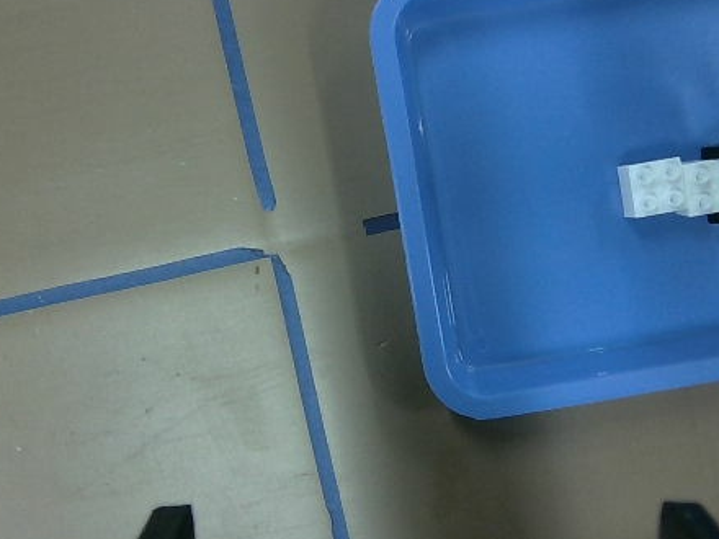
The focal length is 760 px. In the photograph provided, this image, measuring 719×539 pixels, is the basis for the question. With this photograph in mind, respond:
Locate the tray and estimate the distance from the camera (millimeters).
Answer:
[533,304], 475 millimeters

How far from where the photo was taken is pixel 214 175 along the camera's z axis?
46.9 cm

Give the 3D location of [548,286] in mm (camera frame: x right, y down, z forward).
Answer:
(118, 11, 474)

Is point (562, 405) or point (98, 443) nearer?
point (562, 405)

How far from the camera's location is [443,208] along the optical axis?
469 mm

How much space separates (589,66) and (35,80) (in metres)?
0.340

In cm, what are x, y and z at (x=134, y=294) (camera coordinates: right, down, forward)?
(-14.0, 1.6, 47.6)

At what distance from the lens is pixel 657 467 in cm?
48.6

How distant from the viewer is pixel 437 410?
48.3 cm

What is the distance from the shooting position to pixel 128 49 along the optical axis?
1.515 feet

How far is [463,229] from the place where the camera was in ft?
1.545

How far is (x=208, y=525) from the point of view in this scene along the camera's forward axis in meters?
0.491

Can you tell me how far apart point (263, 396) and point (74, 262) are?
0.474 feet

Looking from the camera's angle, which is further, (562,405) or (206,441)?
(206,441)

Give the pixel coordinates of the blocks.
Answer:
(677,187)

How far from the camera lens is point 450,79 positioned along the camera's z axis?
46.2cm

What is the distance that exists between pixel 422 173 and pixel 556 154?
0.086 meters

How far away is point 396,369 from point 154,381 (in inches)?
5.99
